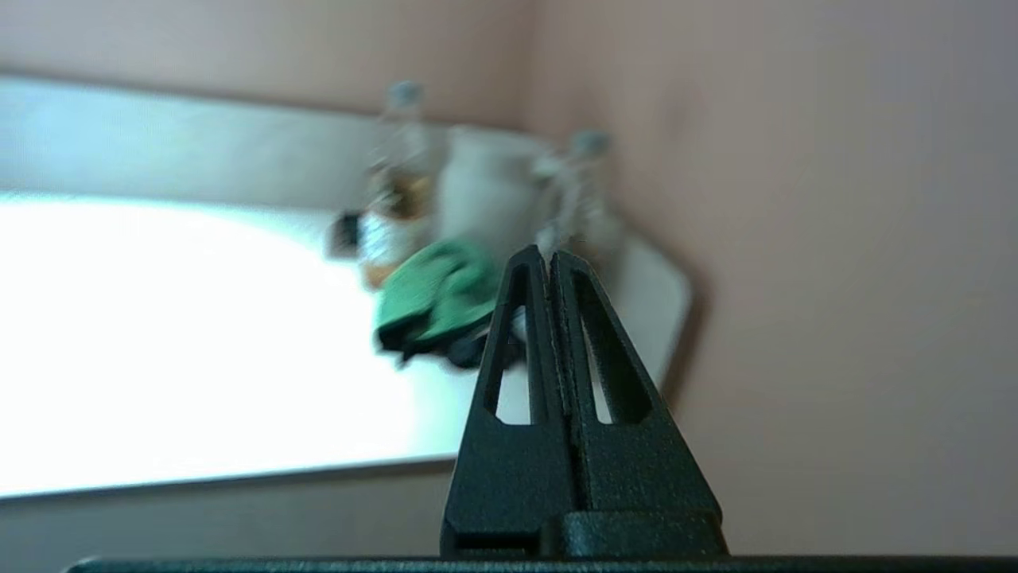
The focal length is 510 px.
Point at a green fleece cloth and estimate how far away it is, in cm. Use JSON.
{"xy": [440, 291], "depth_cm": 51.4}
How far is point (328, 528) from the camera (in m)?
0.391
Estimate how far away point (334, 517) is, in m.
0.388
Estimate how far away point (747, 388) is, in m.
0.361
